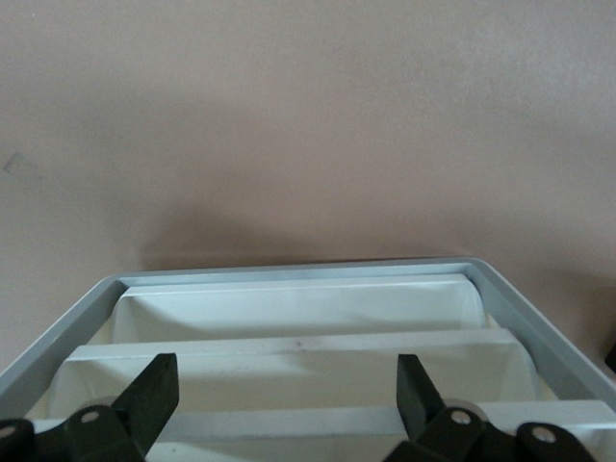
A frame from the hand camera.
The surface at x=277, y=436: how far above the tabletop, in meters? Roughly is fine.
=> ~0.16 m
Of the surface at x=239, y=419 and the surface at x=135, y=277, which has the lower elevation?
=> the surface at x=135, y=277
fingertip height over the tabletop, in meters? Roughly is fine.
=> ~0.13 m
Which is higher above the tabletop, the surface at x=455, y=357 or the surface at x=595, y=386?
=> the surface at x=595, y=386
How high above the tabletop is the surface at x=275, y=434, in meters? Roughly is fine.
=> ~0.16 m
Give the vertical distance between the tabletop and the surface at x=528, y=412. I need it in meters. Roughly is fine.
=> ~0.15 m
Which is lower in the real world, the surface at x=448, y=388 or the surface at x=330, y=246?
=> the surface at x=330, y=246
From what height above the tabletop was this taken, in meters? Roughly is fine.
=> ~0.26 m
